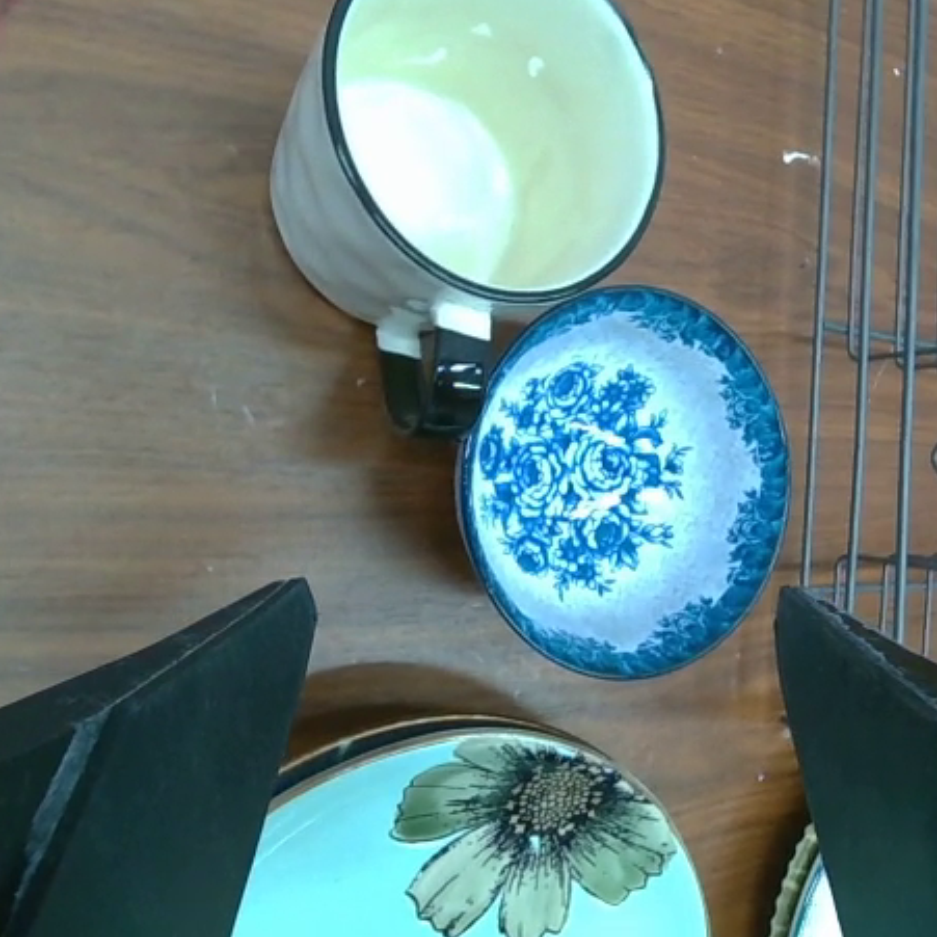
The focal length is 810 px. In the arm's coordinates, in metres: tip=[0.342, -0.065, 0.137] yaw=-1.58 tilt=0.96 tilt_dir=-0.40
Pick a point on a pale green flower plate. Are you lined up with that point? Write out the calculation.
Pale green flower plate: pixel (476, 840)
Spot straight below the gripper: (361, 543)
Error right in the picture ~ 0.031 m
Error up in the picture ~ -0.093 m
Picture right, in the arm's axes = (cos(yaw), sin(yaw)) = (cos(-1.58), sin(-1.58)) = (-0.009, -1.000)
Picture up, in the arm's axes = (-sin(yaw), cos(yaw)) = (1.000, -0.009)
Move = error right * picture right + error up * picture up = 0.031 * (-0.009, -1.000) + (-0.093) * (1.000, -0.009) = (-0.093, -0.030) m
New position = tip + move = (0.342, -0.065) + (-0.093, -0.030) = (0.249, -0.095) m
Length of the move = sqrt((-0.093)**2 + (-0.030)**2) = 0.098 m
Lined up (within 0.02 m)? 0.098 >= 0.02, so no
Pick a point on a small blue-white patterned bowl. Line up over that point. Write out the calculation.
Small blue-white patterned bowl: pixel (624, 470)
Spot straight below the gripper: (361, 543)
Error right in the picture ~ 0.090 m
Error up in the picture ~ 0.024 m
Picture right, in the arm's axes = (cos(yaw), sin(yaw)) = (cos(-1.58), sin(-1.58)) = (-0.009, -1.000)
Picture up, in the arm's axes = (-sin(yaw), cos(yaw)) = (1.000, -0.009)
Move = error right * picture right + error up * picture up = 0.090 * (-0.009, -1.000) + 0.024 * (1.000, -0.009) = (0.023, -0.090) m
New position = tip + move = (0.342, -0.065) + (0.023, -0.090) = (0.365, -0.155) m
Length of the move = sqrt(0.023**2 + (-0.090)**2) = 0.093 m
Already lined up (within 0.02 m)? 0.093 >= 0.02, so no
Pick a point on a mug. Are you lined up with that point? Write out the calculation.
Mug: pixel (468, 169)
Spot straight below the gripper: (361, 543)
Error right in the picture ~ 0.032 m
Error up in the picture ~ 0.124 m
Picture right, in the arm's axes = (cos(yaw), sin(yaw)) = (cos(-1.58), sin(-1.58)) = (-0.009, -1.000)
Picture up, in the arm's axes = (-sin(yaw), cos(yaw)) = (1.000, -0.009)
Move = error right * picture right + error up * picture up = 0.032 * (-0.009, -1.000) + 0.124 * (1.000, -0.009) = (0.124, -0.033) m
New position = tip + move = (0.342, -0.065) + (0.124, -0.033) = (0.466, -0.098) m
Length of the move = sqrt(0.124**2 + (-0.033)**2) = 0.128 m
Lined up (within 0.02 m)? 0.128 >= 0.02, so no
